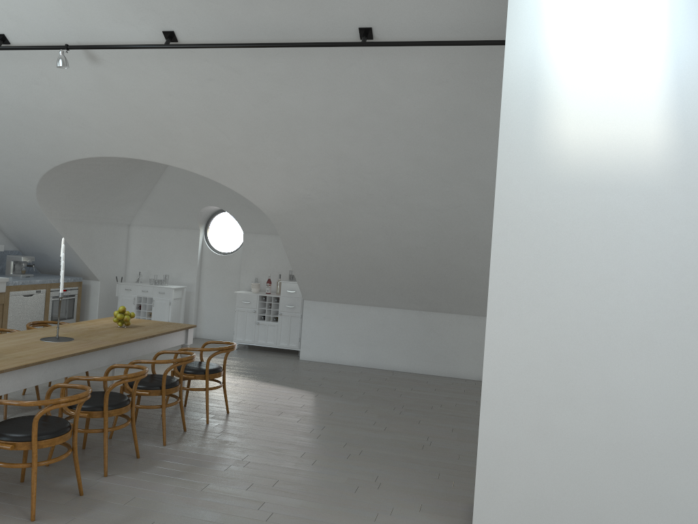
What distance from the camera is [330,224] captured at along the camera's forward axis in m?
7.55

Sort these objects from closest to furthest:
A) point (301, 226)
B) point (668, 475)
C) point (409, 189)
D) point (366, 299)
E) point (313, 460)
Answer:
point (668, 475)
point (313, 460)
point (409, 189)
point (301, 226)
point (366, 299)

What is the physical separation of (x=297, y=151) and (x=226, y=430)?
9.76ft

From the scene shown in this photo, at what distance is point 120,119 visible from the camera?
6.77m

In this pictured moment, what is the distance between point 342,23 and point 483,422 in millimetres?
3495

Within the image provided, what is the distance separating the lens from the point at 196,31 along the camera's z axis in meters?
5.60

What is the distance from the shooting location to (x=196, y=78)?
19.9ft

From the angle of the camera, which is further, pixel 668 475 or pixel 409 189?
pixel 409 189

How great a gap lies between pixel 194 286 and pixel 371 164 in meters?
5.09

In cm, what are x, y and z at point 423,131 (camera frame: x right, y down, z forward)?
(74, -112, 603)

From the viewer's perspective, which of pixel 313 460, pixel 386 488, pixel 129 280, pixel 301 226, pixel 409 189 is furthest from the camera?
pixel 129 280

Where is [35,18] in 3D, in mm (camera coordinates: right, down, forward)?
(-3042, -2179, 5855)

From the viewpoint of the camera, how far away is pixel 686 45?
3.38 m

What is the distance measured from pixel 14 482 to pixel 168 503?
3.65 feet

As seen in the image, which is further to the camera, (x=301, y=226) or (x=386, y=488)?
(x=301, y=226)

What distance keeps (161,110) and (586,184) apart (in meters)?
4.68

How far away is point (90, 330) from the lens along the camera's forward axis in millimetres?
5750

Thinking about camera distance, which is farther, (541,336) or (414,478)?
(414,478)

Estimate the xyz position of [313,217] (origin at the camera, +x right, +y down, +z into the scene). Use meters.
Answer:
(-0.44, -0.33, 7.50)

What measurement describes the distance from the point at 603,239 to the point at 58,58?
5.14 metres

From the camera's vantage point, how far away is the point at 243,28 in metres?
5.48

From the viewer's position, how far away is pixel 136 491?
4.12 metres

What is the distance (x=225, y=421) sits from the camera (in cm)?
584
